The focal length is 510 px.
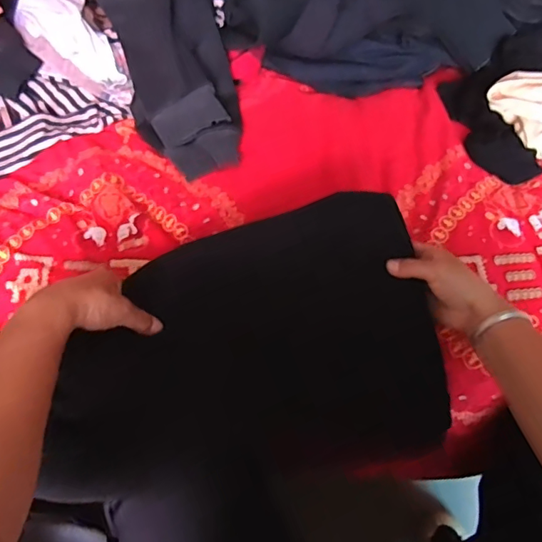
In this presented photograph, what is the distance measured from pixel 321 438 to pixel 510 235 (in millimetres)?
335

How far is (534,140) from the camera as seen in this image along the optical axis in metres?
0.69

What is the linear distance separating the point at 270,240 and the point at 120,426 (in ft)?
0.81

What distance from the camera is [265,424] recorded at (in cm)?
58.6

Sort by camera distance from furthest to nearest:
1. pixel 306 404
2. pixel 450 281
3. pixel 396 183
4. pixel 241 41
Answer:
pixel 241 41, pixel 396 183, pixel 306 404, pixel 450 281

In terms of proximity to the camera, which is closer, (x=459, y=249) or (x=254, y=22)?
(x=459, y=249)

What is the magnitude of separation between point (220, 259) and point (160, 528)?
26.9 cm

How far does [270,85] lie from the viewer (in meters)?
0.79

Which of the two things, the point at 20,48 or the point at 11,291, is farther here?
the point at 20,48

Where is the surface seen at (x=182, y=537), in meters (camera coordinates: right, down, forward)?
(-0.082, 0.250, 0.527)

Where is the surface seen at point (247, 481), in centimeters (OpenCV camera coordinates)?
(-2.3, 21.6, 56.6)

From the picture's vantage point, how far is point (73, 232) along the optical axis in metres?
0.65

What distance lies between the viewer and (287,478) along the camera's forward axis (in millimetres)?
577

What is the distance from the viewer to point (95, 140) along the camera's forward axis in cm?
75.1

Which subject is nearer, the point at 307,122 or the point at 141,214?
the point at 141,214

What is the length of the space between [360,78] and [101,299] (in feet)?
1.77

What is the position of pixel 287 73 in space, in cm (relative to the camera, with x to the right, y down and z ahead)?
(2.9, -32.9, 81.0)

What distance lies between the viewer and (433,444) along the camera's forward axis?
56.9cm

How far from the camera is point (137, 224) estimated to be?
2.132 ft

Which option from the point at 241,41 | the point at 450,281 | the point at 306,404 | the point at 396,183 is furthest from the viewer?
the point at 241,41

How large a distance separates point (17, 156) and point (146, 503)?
19.70 inches

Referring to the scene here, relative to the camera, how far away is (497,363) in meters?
0.48

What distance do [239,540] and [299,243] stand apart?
311 mm
